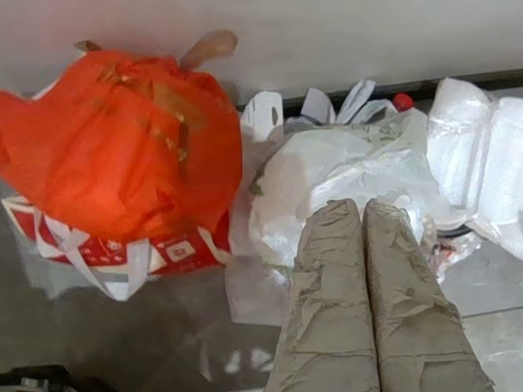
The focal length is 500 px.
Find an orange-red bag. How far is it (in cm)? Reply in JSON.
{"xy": [118, 149], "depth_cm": 48.8}
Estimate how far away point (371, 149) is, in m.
0.49
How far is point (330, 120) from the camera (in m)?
0.75
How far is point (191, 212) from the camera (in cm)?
54.5
